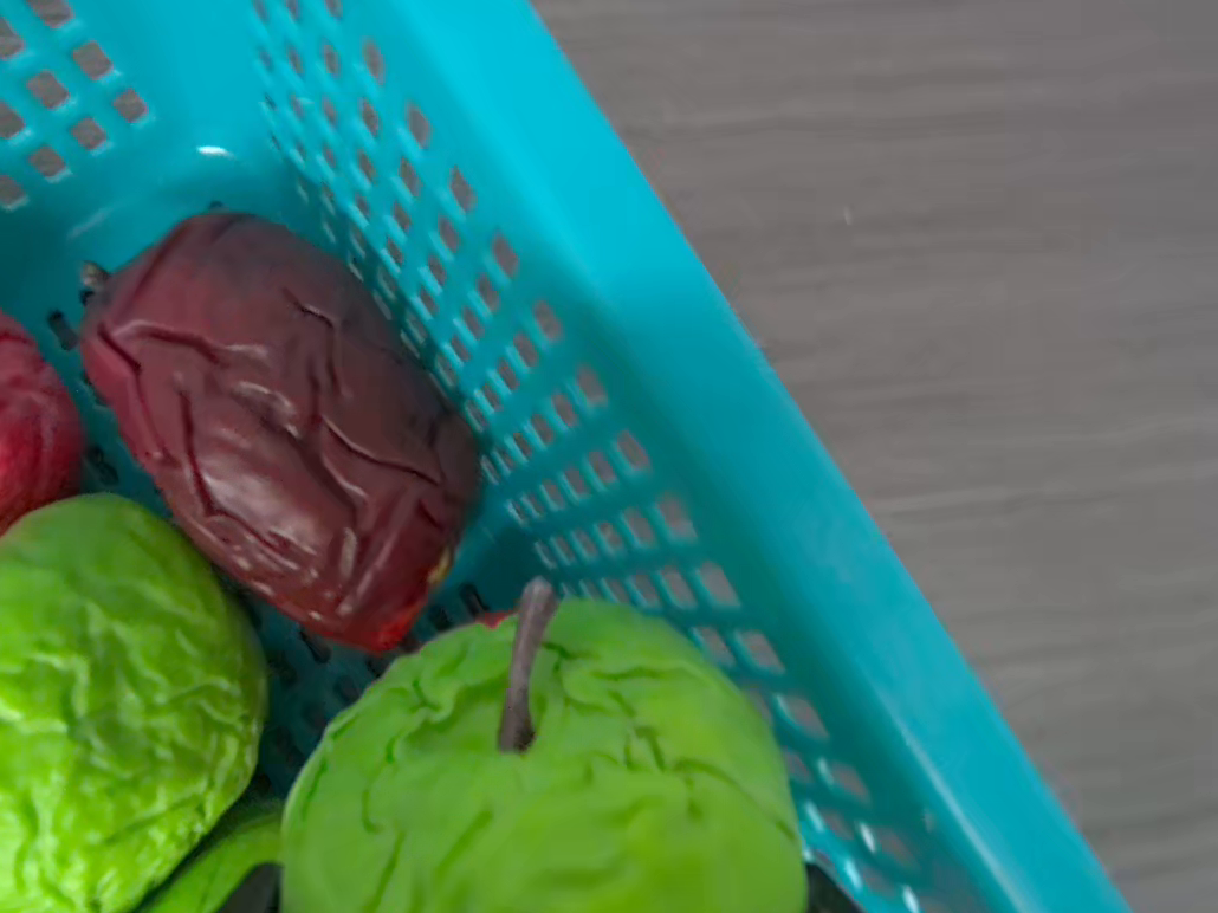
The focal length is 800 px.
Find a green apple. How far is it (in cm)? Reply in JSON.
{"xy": [545, 888], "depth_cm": 7.1}
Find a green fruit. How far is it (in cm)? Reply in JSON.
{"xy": [17, 750], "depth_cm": 12.2}
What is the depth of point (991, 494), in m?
0.205
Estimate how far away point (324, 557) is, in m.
0.140
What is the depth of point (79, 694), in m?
0.128
